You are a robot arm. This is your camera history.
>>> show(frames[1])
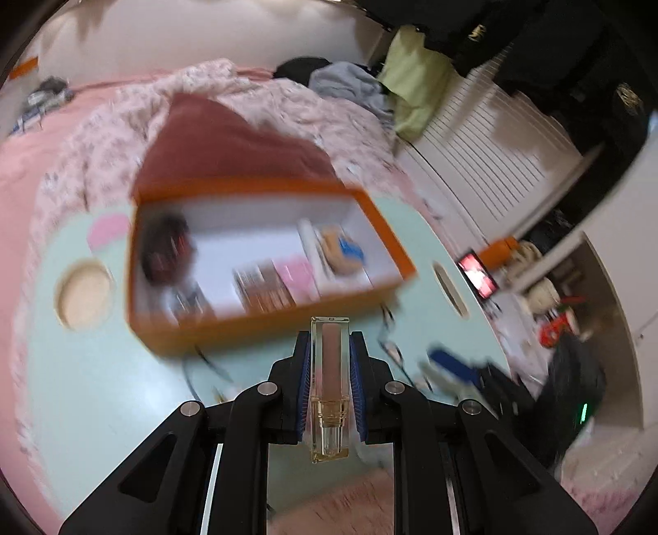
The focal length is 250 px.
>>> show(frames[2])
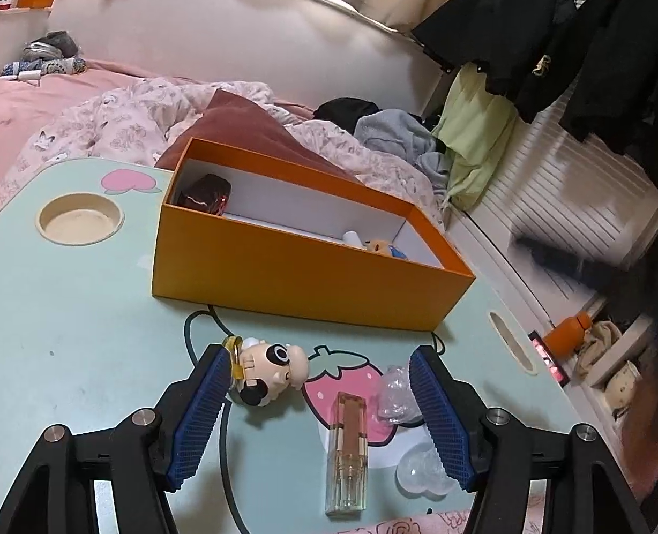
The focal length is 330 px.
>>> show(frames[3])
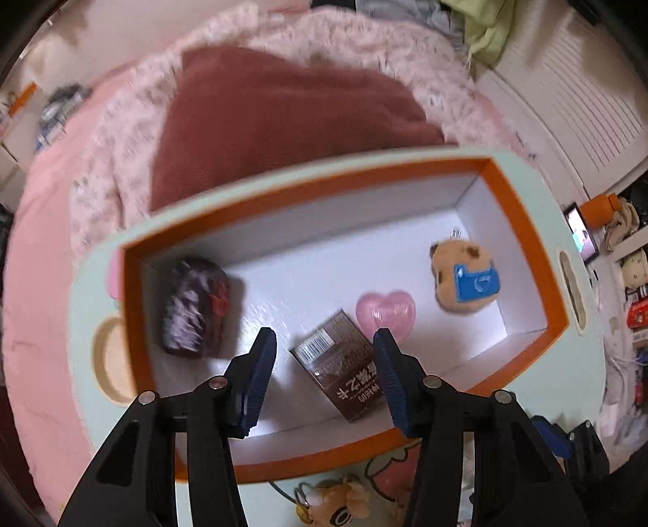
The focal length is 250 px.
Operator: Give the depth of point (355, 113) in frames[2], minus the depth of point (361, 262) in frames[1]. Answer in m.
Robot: 0.976 m
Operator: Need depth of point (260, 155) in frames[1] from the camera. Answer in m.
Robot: ~0.307 m
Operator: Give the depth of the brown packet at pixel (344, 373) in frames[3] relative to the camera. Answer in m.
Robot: ~0.130 m
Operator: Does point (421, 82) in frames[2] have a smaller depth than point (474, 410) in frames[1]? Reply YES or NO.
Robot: NO
